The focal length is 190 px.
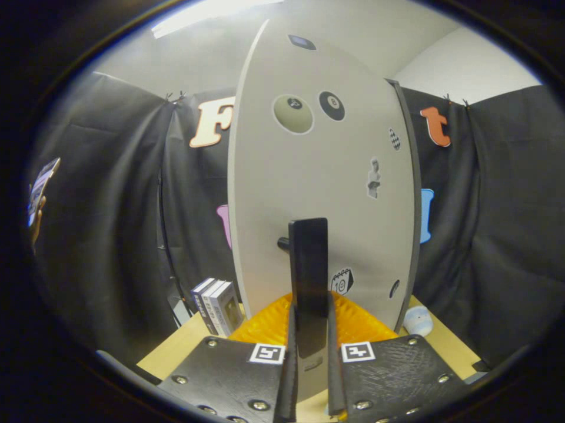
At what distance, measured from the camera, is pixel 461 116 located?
2.009 ft

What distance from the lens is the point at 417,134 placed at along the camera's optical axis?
0.707 m

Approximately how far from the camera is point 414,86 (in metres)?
0.704

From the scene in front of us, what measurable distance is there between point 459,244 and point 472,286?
37.0cm

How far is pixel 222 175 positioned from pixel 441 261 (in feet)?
4.037

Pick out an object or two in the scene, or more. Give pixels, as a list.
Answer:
- white cabinet door [311,175]
- phone [40,191]
- wooden table [452,346]

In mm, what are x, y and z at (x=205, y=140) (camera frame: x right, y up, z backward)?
(-360, 368, -775)

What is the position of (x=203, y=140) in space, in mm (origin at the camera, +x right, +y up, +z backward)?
(-374, 370, -776)

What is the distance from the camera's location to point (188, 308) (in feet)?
2.821

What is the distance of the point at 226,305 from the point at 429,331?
76.8cm

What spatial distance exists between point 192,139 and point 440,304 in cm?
183.0

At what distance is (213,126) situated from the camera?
766 millimetres

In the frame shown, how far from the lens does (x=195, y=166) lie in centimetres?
78.7

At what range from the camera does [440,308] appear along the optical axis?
812mm

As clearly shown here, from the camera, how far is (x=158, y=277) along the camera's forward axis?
783mm
